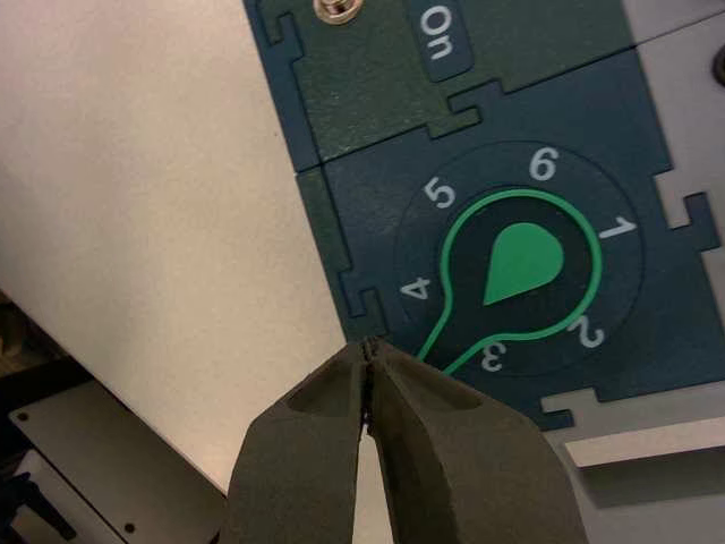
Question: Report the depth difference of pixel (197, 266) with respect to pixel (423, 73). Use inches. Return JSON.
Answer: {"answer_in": 4.6}

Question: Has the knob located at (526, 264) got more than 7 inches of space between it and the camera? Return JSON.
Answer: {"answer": false}

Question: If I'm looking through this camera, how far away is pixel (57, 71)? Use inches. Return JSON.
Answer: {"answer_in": 11.3}

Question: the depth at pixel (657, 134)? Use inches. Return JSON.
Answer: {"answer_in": 5.7}

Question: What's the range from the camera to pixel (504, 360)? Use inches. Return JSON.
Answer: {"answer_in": 6.2}

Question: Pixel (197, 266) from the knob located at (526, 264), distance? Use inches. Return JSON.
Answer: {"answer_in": 7.8}

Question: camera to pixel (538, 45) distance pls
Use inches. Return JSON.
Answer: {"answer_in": 5.9}

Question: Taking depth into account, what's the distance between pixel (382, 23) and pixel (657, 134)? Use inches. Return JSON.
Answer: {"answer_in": 3.6}

